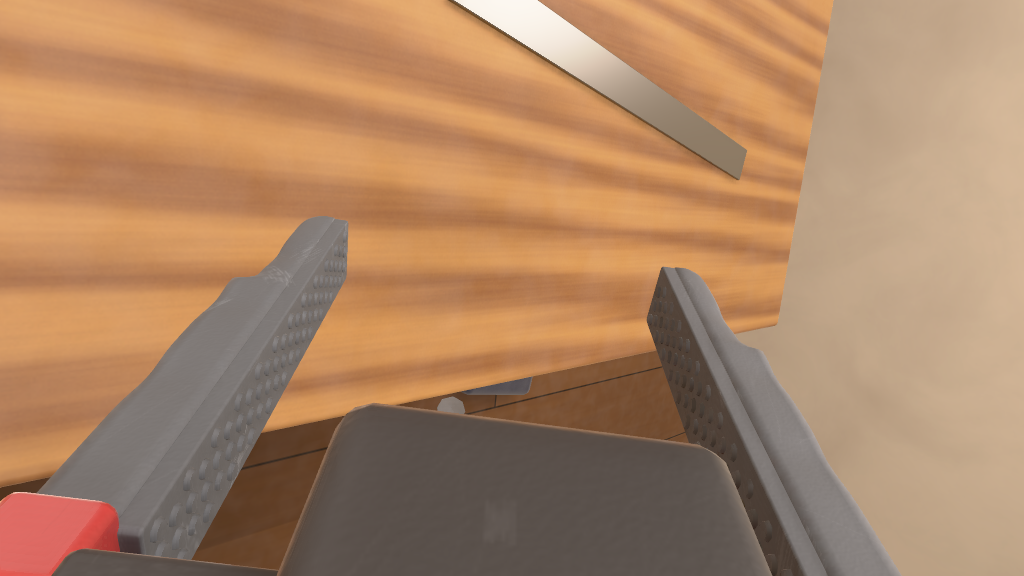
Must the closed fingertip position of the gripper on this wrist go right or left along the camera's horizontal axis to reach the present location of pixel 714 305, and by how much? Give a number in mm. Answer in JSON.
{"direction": "right", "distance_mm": 50}

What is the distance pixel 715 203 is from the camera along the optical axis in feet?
2.284

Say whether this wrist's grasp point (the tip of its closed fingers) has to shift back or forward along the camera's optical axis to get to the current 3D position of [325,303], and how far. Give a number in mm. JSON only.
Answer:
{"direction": "back", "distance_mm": 20}

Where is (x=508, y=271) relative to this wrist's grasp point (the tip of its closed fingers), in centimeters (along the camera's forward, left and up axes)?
(33.1, 0.0, 0.9)

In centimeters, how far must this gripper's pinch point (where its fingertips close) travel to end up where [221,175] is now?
23.5

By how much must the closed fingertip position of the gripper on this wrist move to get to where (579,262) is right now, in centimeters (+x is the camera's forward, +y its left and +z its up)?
(38.8, -6.1, 1.8)

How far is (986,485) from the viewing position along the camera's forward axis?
172.6cm

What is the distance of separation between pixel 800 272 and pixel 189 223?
2.041 metres

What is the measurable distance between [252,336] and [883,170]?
2.119m

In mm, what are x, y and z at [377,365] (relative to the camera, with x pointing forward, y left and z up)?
(432, 91, -52)

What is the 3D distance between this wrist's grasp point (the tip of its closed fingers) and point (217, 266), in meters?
0.238

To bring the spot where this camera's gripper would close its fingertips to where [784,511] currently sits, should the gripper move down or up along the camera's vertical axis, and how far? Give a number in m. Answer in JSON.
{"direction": "down", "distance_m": 0.037}

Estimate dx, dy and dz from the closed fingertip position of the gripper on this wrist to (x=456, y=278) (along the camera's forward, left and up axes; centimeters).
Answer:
(29.6, 3.8, 0.3)

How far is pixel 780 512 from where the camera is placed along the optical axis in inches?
3.63

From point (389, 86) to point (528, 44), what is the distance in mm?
122

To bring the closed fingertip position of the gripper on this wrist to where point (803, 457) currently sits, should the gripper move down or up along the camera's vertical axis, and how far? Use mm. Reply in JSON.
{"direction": "down", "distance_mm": 32}

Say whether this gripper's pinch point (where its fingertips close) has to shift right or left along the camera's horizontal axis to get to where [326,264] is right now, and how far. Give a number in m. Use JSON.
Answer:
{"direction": "left", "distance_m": 0.039}

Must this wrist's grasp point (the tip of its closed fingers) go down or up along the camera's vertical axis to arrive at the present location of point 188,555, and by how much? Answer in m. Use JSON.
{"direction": "down", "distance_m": 0.041}

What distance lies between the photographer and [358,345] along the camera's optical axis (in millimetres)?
418

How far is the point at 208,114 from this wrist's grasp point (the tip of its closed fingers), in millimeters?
238
